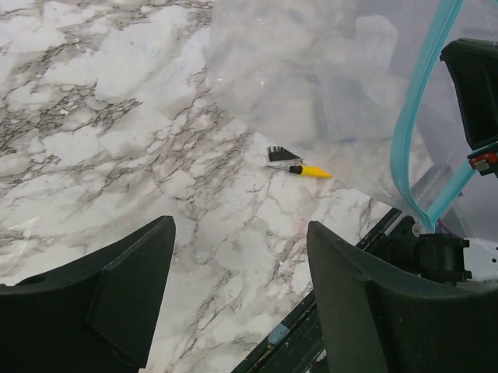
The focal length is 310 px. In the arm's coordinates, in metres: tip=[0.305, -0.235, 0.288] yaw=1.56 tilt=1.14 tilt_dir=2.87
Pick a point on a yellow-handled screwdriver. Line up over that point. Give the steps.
Yellow-handled screwdriver: pixel (312, 171)
Spot straight below the gripper: (140, 242)
Gap right in the image ≈ 0.268 m
Gap up in the image ≈ 0.123 m
Image right, in the arm's axes = (cos(yaw), sin(yaw)) = (cos(1.56), sin(1.56)) = (0.011, 1.000)
Image up, in the arm's axes = (-sin(yaw), cos(yaw)) = (-1.000, 0.011)
Move = gap right · image right + gap up · image up = 0.268 · (0.011, 1.000) + 0.123 · (-1.000, 0.011) = (-0.120, 0.269) m
Target = tip + move = (0.305, -0.235) + (-0.120, 0.269) = (0.185, 0.034) m
Length of the move = √((-0.120)² + 0.269²) = 0.295 m
Lined up before the move (within 0.02 m)? 0.295 ≥ 0.02, so no
